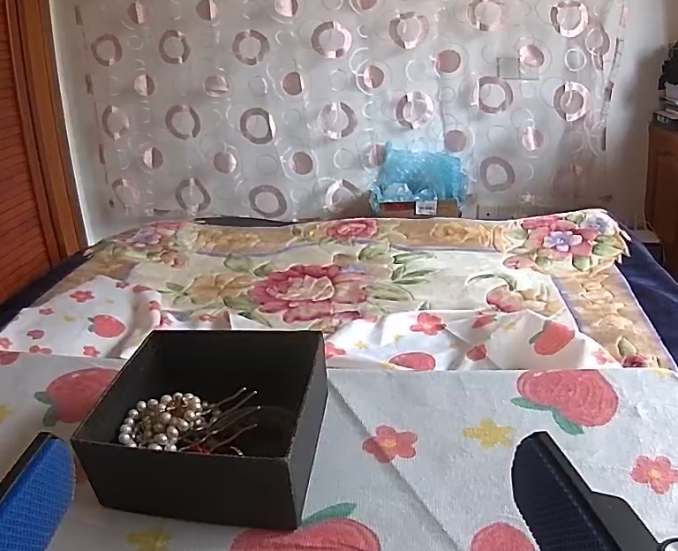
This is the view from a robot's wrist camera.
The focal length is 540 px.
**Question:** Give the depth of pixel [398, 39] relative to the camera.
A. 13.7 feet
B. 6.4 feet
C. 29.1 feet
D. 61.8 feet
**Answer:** B

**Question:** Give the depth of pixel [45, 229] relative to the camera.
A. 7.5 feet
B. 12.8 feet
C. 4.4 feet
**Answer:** C

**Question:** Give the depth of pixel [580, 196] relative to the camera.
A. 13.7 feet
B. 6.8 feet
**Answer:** B

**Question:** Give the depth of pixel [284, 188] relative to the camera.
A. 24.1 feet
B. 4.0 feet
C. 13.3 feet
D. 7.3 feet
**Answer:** D

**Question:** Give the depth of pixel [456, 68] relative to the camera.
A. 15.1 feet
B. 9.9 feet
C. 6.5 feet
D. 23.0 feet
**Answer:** C

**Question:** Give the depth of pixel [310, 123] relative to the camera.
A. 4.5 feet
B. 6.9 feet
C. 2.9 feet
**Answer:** B

